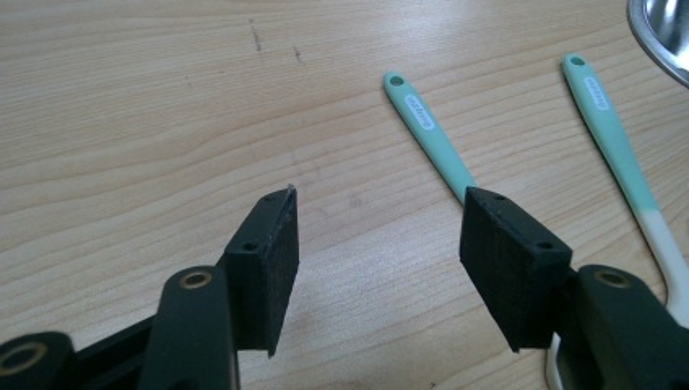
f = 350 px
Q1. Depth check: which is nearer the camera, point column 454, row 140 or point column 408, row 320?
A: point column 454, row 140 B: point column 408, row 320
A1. B

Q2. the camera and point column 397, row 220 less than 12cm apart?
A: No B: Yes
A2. A

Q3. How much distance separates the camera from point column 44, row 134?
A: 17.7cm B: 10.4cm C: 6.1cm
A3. A

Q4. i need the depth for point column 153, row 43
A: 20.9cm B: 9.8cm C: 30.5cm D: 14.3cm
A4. A

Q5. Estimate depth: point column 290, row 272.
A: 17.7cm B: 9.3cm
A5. B

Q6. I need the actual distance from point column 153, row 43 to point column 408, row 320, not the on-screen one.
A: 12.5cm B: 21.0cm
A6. B

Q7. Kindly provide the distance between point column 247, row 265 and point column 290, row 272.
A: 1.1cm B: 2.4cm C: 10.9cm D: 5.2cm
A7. B

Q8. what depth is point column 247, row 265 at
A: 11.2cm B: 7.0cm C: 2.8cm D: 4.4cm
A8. B

